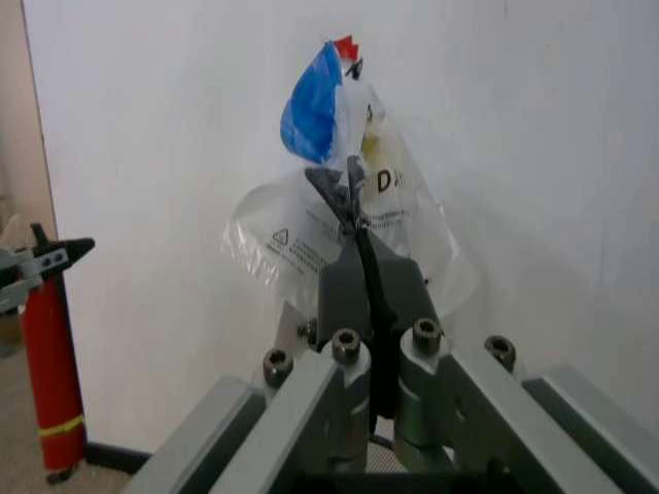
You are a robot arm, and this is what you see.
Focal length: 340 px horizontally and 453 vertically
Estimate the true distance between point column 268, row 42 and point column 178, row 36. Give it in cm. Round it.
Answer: 21 cm
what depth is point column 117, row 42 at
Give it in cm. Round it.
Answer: 73 cm
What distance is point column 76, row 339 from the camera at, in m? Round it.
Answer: 0.88 m
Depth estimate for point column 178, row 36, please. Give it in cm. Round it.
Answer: 68 cm
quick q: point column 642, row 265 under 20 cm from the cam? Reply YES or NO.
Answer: NO
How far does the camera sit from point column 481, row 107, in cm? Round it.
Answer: 52 cm
